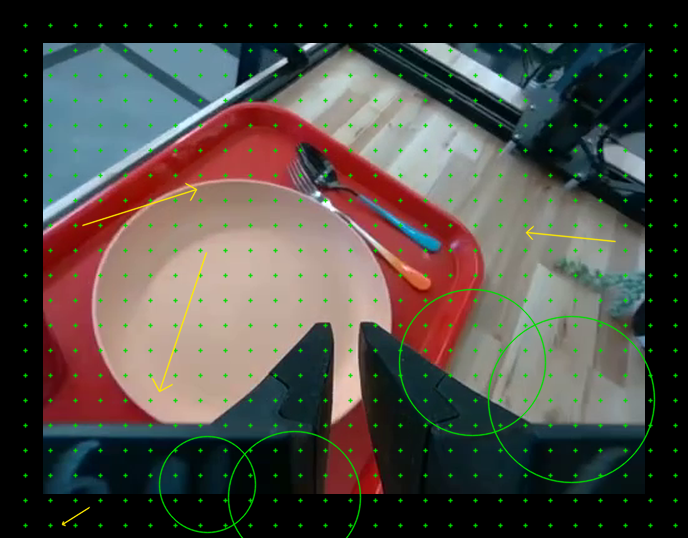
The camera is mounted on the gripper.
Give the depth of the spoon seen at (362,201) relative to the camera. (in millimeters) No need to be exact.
488 millimetres

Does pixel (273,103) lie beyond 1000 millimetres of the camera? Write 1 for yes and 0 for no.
0

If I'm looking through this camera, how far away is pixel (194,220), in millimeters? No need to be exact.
382 millimetres

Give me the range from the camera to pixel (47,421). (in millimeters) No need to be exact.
275 millimetres

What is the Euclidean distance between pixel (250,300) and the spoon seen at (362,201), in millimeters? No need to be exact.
193 millimetres

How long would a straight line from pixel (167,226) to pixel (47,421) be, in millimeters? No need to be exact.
183 millimetres

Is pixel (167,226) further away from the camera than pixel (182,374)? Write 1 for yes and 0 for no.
1

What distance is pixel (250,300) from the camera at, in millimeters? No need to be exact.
372 millimetres

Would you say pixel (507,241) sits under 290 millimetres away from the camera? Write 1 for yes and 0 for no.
0

